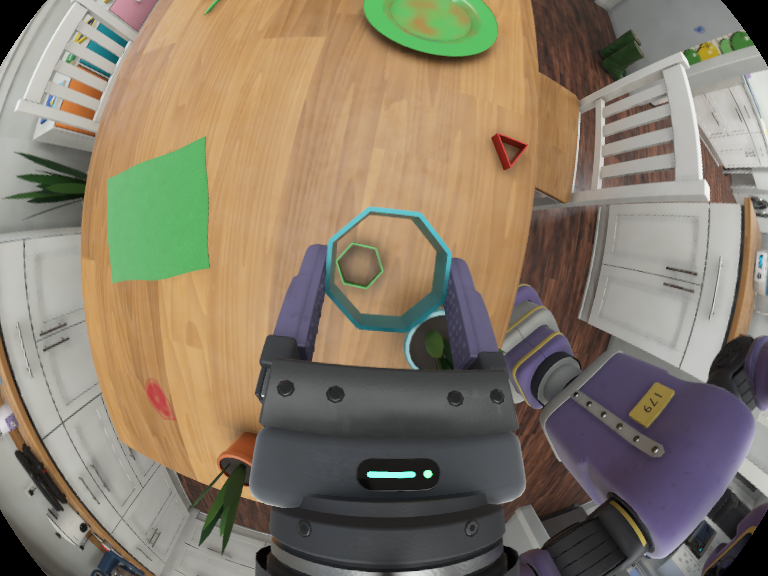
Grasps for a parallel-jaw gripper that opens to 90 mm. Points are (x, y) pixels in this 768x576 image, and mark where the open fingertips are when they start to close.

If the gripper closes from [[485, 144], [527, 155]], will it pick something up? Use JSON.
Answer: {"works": true}

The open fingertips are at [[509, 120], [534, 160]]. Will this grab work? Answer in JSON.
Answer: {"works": false, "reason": "slips"}

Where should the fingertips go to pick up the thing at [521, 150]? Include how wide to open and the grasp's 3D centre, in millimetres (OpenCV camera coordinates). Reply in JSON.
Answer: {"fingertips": [[490, 129], [515, 171]], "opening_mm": 70, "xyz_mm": [169, -195, 317]}

